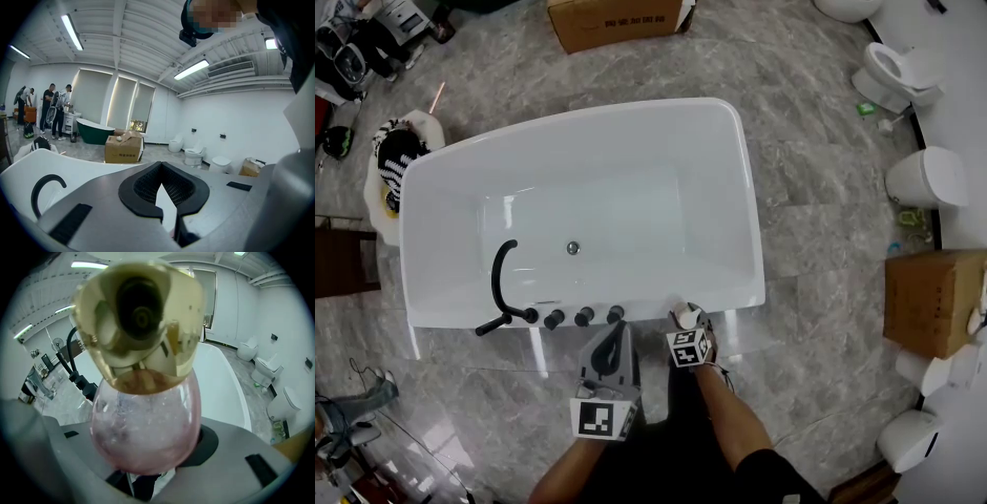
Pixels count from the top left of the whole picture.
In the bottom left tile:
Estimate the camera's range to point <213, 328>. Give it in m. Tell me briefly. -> Along the camera's viewing axis, point <213, 328> is 1.871 metres out.
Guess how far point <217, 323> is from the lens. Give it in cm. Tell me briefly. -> From the lens, point <217, 323> is about 169.8 centimetres away.
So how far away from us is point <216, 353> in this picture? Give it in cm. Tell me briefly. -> From the viewpoint of this photo, point <216, 353> is 42.8 centimetres away.
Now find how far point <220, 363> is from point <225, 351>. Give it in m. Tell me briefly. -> Going straight from point <225, 351> to point <220, 363> covers 2.170 metres.
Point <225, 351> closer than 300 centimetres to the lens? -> yes
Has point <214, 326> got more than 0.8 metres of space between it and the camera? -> yes
